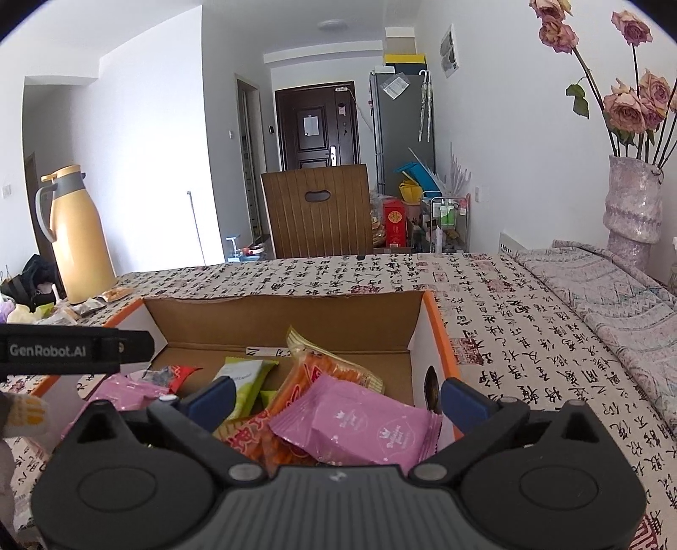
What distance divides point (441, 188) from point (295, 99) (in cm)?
314.3

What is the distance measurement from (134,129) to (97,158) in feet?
1.95

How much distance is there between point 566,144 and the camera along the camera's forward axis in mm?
692

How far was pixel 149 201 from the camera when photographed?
2.49 metres

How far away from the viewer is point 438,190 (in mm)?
2235

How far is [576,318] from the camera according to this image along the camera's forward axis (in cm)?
33.6

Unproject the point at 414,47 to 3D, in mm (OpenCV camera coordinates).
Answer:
(823, -2876, 2554)

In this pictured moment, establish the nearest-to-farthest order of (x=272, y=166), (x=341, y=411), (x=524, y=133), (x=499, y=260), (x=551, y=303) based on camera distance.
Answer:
(x=341, y=411), (x=551, y=303), (x=499, y=260), (x=524, y=133), (x=272, y=166)

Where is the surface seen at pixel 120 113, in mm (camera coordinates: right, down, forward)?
(-2144, -1876, 2077)

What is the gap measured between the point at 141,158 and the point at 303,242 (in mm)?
2394

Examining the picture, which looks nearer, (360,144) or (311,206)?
(311,206)

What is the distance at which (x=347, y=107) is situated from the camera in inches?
152.66

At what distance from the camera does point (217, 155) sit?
2.49 meters

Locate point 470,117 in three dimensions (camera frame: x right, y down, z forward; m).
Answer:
(0.772, -1.111, 1.507)

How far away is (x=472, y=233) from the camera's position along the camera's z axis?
176.9cm

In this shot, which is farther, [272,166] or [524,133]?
[272,166]

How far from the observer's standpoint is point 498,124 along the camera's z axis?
116.9cm

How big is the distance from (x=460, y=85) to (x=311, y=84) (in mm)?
3006

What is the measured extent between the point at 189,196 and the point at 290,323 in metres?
2.70

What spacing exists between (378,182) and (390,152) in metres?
0.32

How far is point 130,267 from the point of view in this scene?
281.8 cm

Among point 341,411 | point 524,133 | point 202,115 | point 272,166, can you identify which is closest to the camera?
point 341,411

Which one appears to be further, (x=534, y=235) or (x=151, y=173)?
(x=151, y=173)
